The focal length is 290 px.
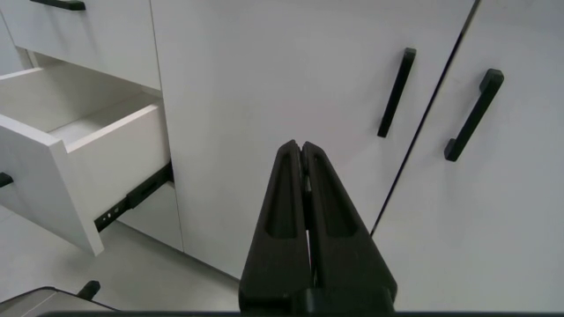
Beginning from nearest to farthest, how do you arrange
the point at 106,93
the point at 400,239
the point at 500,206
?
the point at 500,206
the point at 400,239
the point at 106,93

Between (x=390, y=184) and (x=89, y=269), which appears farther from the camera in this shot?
(x=89, y=269)

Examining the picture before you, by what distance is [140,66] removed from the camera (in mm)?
488

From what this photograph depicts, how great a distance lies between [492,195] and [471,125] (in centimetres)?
12.3

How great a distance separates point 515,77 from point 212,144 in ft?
1.417

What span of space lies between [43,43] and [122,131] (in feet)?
1.012

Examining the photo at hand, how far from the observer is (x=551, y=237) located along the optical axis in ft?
1.222

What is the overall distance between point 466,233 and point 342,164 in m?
0.208

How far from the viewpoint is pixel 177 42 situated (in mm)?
431

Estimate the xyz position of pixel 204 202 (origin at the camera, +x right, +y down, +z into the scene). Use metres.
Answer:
(-0.160, 0.090, 0.611)

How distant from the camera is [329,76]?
1.217ft

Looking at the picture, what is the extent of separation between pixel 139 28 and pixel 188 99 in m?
0.129

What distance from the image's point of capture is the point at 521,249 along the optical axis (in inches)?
15.62

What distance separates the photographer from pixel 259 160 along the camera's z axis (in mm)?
491

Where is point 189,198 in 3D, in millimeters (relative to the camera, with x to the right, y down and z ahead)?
(-194, 84, 624)

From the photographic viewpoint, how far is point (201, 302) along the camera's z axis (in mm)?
719

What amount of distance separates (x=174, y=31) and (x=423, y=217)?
0.467 meters

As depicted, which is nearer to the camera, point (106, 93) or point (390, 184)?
point (390, 184)

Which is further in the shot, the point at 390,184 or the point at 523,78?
the point at 390,184

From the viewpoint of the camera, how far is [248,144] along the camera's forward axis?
48.1cm

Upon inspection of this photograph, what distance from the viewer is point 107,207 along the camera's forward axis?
481mm

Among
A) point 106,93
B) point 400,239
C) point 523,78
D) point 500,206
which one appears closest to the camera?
point 523,78

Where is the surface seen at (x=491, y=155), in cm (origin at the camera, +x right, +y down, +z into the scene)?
(26.2, -0.6, 34.9)
